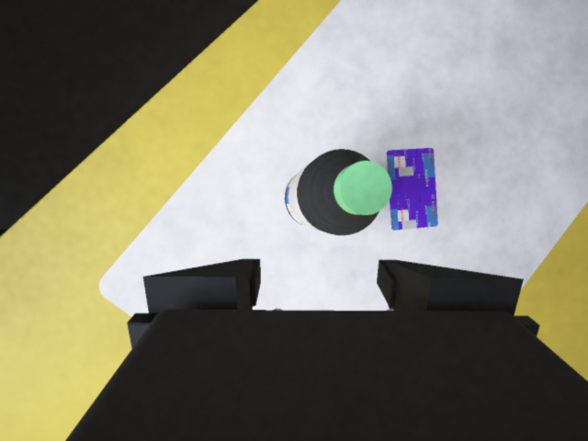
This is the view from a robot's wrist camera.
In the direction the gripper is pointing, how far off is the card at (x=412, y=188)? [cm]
19.1 cm
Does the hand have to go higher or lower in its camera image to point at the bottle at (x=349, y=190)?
Up
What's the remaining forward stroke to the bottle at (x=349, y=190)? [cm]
3.3 cm
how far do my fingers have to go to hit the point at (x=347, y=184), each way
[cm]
Right: 1.8 cm, up: 3.6 cm, forward: 3.4 cm
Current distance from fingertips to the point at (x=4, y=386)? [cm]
33.9 cm
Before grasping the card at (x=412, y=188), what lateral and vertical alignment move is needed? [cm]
Right: 11.7 cm, up: 0.2 cm
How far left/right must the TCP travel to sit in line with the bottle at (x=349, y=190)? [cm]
Right: 1.9 cm
